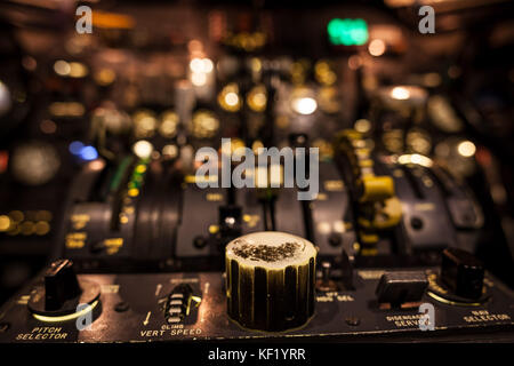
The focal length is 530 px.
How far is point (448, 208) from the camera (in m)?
0.342
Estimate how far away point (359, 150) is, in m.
0.332
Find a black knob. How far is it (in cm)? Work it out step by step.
Position in the image: (62, 292)
Edge pixels: (29, 300), (97, 284)
Span in pixels = √((97 − 29)² + (300 − 284)²) = 70 px
True span ≈ 3.4 cm
Depth = focal length × true span ÷ span in pixels = 530 × 3.4 ÷ 70 = 25.7 cm
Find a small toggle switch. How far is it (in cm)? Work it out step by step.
Position in the image: (401, 287)
Edge pixels: (376, 294), (427, 281)
Span in pixels = √((427 − 376)² + (294 − 281)²) = 53 px
True span ≈ 2.6 cm
Depth = focal length × true span ÷ span in pixels = 530 × 2.6 ÷ 53 = 26.0 cm
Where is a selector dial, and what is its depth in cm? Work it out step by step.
Position in the image: (271, 280)
Edge pixels: (268, 231), (272, 331)
Span in pixels = √((272 − 268)² + (331 − 231)²) = 100 px
True span ≈ 4.5 cm
Depth = focal length × true span ÷ span in pixels = 530 × 4.5 ÷ 100 = 23.9 cm
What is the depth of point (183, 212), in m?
0.320
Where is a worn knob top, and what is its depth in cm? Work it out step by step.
Position in the image: (270, 249)
Edge pixels: (226, 249), (315, 249)
Span in pixels = 315 − 226 = 89 px
True span ≈ 4.2 cm
Depth = focal length × true span ÷ span in pixels = 530 × 4.2 ÷ 89 = 25.0 cm
